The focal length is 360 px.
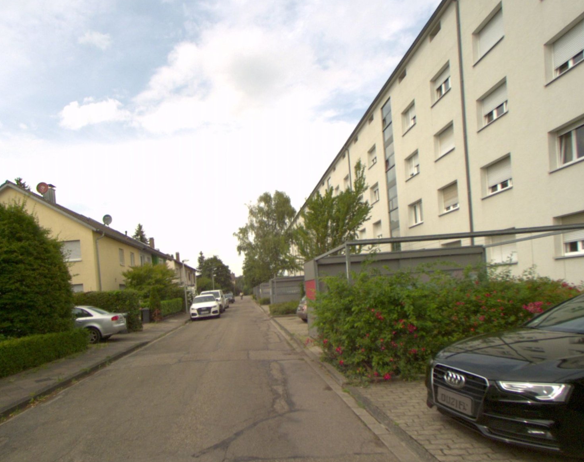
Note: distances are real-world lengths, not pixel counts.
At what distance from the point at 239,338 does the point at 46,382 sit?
252 inches

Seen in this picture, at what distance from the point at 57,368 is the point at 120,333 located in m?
4.27

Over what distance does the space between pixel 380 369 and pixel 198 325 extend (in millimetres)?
15033

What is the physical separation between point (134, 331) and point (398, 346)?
1302cm

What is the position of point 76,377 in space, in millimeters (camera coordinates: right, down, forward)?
(-4747, 3149, 6970)

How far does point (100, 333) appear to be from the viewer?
11715 mm

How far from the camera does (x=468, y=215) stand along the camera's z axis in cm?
1786

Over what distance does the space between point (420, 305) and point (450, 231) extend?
14.3 metres

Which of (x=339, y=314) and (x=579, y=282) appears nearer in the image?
(x=339, y=314)

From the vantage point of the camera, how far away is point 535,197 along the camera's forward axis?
1417 cm

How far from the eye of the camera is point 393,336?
19.5 ft

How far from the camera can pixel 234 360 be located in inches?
331

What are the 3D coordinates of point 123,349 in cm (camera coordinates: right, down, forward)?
(-545, 376, 1058)

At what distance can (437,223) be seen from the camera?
20.4 meters

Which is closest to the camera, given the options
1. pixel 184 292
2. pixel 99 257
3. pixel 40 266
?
pixel 40 266

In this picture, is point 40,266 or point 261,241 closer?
point 40,266

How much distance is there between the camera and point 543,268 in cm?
1357

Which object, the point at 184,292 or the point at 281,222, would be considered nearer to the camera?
the point at 184,292

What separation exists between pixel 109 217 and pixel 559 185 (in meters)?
33.4

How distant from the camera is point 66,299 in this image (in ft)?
31.5

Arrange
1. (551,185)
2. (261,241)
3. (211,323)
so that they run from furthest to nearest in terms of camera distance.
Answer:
(261,241) > (211,323) > (551,185)

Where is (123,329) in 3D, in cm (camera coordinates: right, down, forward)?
(-629, 360, 1237)

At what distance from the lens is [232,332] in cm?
1446
